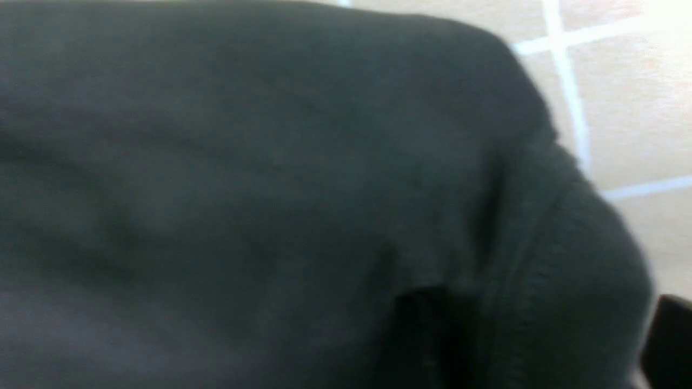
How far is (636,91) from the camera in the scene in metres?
0.121

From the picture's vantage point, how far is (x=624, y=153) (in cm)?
12.3

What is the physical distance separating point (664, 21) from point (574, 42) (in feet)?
0.069

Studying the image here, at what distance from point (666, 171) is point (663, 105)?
0.016m

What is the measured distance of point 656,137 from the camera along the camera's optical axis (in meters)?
0.121

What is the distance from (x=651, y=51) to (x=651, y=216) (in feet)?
0.133

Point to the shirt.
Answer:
(541, 302)

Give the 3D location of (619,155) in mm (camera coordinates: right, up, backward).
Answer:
(66, 12, -123)

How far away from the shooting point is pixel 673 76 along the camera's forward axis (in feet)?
0.391

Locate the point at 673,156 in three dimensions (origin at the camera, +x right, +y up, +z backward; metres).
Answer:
(0.078, 0.011, -0.121)

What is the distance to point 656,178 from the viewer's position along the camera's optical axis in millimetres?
122

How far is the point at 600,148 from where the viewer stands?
12.4 cm

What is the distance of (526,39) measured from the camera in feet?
0.404

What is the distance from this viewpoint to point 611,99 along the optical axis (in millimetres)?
122
